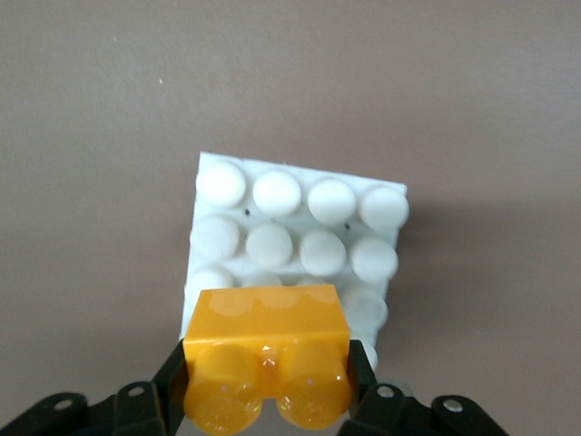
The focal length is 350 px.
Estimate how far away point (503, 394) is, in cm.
25.7
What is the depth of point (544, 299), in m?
0.245
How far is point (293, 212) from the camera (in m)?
0.210
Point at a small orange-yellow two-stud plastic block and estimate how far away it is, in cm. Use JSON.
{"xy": [259, 344], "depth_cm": 13.0}
